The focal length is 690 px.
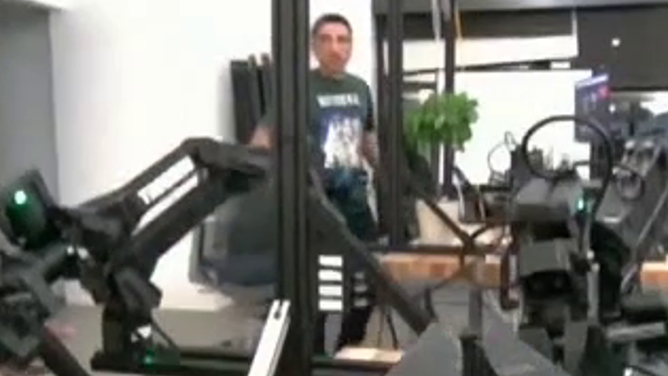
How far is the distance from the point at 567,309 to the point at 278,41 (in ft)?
1.523

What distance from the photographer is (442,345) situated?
0.093 metres

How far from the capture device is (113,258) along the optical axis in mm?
898

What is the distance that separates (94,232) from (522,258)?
0.504 meters

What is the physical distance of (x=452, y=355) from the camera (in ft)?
0.288

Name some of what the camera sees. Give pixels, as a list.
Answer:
- person (340, 117)

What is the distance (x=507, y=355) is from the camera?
0.287 feet

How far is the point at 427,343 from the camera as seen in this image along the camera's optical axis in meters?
0.091

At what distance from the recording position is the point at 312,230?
0.855 m

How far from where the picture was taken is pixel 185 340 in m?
0.953

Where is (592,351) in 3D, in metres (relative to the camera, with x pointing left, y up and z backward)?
(-0.218, -0.137, -0.553)

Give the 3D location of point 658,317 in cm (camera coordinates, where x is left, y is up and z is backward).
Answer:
(-27.5, -10.9, -55.2)

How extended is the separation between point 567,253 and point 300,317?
14.42 inches

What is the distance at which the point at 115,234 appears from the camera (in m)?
0.882

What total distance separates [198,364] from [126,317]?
0.115 meters
